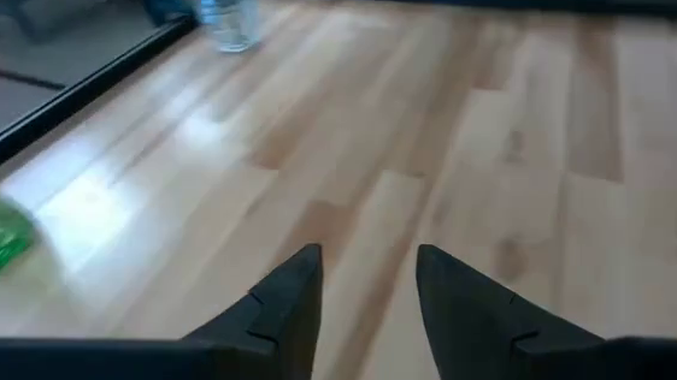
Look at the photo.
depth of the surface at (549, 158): 31.6 cm.
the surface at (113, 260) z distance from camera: 28.8 cm.
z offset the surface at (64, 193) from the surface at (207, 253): 6.5 cm.
